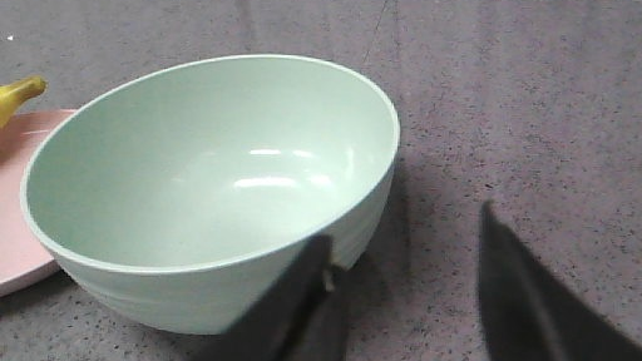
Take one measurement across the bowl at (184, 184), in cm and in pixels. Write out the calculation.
Real size ≈ 18.5 cm
Opposite edges: (60, 265), (387, 98)
Size in pixels = sqrt((387 - 60)^2 + (265 - 98)^2) = 367 px
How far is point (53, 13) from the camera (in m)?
0.756
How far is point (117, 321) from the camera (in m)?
0.357
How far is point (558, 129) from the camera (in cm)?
50.9
